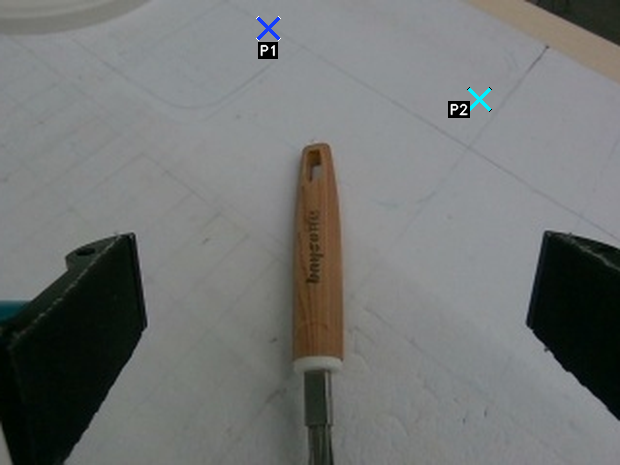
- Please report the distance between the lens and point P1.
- It's about 0.287 m away.
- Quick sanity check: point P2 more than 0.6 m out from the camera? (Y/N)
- N
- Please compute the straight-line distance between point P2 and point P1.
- It comes to 0.149 m.
